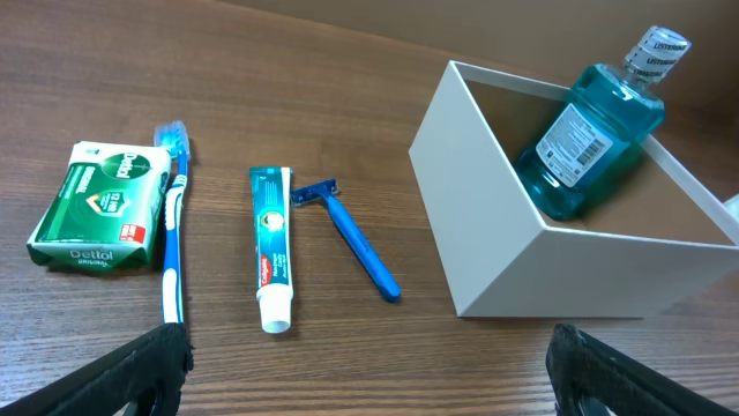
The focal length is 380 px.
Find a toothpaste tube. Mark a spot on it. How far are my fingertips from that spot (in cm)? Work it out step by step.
Where the fingertips would meet: at (367, 341), depth: about 9.5 cm
Toothpaste tube: at (270, 178), depth: about 28.9 cm
Forward = object depth - fingertip depth = 28.9 - 9.5 = 19.4 cm
Right of the fingertips: about -7.6 cm
Down from the fingertips: about -5.7 cm
Straight-line distance = sqrt(forward^2 + right^2 + down^2) = sqrt(19.4^2 + (-7.6)^2 + (-5.7)^2) = 21.6 cm
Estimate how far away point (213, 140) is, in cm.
31.8
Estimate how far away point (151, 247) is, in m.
0.220
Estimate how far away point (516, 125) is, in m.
0.373
